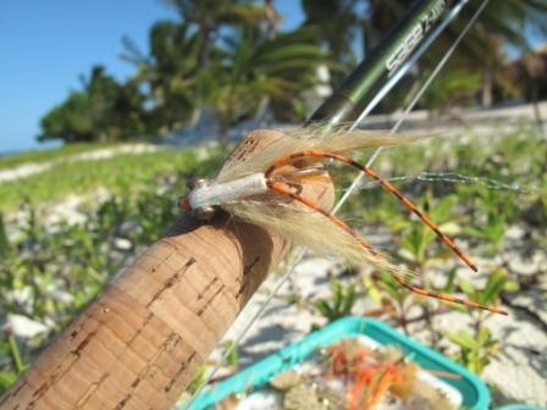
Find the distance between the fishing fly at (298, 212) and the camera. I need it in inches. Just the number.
6.6
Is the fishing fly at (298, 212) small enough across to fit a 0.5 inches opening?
no
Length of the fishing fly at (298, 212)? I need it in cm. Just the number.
6.8
